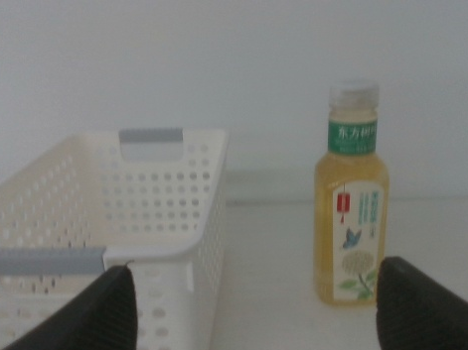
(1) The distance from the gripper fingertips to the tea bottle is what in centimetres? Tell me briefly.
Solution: The Euclidean distance from the gripper fingertips to the tea bottle is 27.1cm.
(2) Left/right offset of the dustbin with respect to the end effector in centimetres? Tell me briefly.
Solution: Taken left-right from the claw, the dustbin is located 18.7cm left.
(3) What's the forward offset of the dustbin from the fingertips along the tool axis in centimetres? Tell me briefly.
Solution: The approach-axis offset between the TCP and the dustbin is 36.1cm.
